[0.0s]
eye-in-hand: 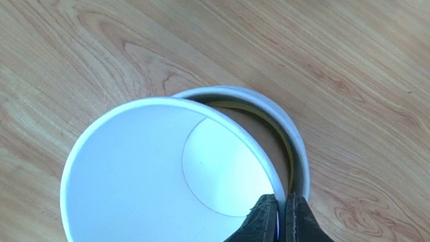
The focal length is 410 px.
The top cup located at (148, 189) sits 19.7 cm from the camera.
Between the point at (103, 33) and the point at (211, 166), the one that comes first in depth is the point at (211, 166).
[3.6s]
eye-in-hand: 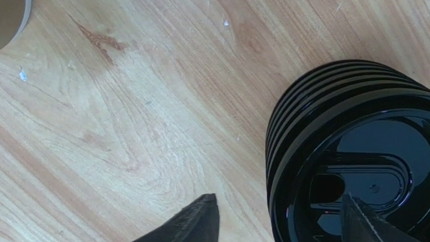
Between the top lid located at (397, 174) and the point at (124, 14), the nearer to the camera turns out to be the top lid located at (397, 174).
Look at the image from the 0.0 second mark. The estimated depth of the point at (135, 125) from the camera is 17.5 cm.
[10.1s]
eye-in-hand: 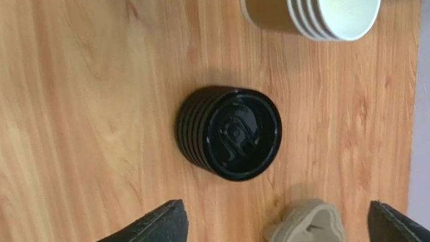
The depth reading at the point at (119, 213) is 41.4 cm.
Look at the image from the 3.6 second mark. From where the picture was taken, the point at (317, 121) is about 14.6 cm away.
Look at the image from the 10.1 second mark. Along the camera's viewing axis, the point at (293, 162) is 53.7 cm out.
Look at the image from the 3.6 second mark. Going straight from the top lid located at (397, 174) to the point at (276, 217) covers 5.5 cm.
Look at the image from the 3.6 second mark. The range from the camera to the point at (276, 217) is 15.0 cm.
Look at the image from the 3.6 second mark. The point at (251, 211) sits 24.3 cm from the camera.
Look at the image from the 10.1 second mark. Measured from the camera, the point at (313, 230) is 52.7 cm away.
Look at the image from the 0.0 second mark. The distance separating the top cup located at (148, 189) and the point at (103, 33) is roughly 16.9 cm.
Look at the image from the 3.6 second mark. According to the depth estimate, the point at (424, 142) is 15.3 cm from the camera.
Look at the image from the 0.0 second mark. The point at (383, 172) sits 31.1 cm from the camera.
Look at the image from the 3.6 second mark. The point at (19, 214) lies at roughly 24.9 cm from the camera.
